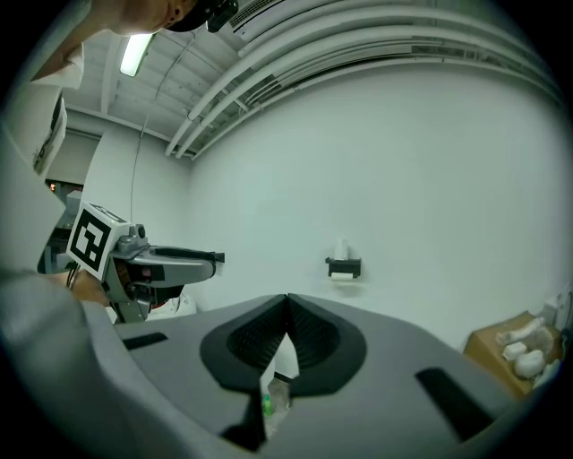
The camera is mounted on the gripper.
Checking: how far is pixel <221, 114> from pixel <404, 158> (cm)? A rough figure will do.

It comes to 215 cm.

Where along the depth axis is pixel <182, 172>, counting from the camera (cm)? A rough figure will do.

It's roughly 181 cm from the lens.

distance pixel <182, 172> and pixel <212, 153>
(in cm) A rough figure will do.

78 cm

